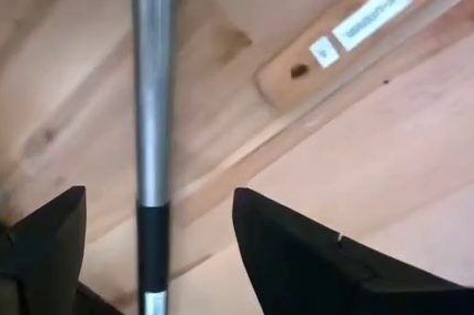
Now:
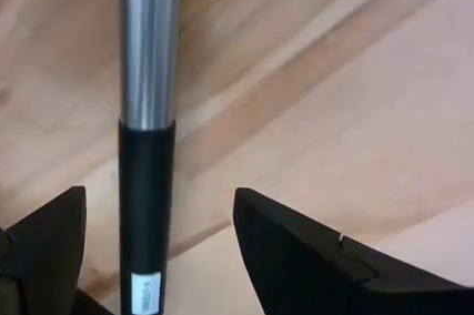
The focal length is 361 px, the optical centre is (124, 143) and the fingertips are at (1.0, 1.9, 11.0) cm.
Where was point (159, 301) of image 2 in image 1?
[165, 309]
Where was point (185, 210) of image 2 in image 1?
[180, 247]
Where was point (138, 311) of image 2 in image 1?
out of view
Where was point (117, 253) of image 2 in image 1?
[135, 278]
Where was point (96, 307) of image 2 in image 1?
out of view
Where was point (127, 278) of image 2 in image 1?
[142, 295]
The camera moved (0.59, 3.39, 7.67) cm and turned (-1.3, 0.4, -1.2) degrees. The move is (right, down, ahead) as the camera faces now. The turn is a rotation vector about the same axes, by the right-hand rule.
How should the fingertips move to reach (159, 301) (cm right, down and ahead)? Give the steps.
Same point in image 1: (165, 309)
Lens distortion: small
Corrected for the turn = (165, 309) rotated by (1.3, -0.4, 1.2) degrees = (159, 300)
Shift in y = 300 - 301 = -1 px, too small to triangulate
Estimated depth: about 15.8 cm
Right of the camera = (x - centre x) * depth / focal length = (159 - 124) * 15.8 / 361 = 1.5 cm
Down from the camera = (y - centre y) * depth / focal length = (301 - 143) * 15.8 / 361 = 6.9 cm
Offset = (right, down, depth) - fingertips = (1.5, 6.9, 15.8) - (1.0, 1.9, 11.0) = (0.5, 5.0, 4.8) cm
Between the fingers? no
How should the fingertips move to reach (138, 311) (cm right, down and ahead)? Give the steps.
Same point in image 1: out of view, so can't triangulate
Estimated depth: about 15.9 cm
Right of the camera = (x - centre x) * depth / focal length = (138 - 124) * 15.9 / 361 = 0.6 cm
Down from the camera = (y - centre y) * depth / focal length = (311 - 143) * 15.9 / 361 = 7.4 cm
Offset = (right, down, depth) - fingertips = (0.6, 7.4, 15.9) - (1.0, 1.9, 11.0) = (-0.4, 5.5, 4.9) cm
Between the fingers? no
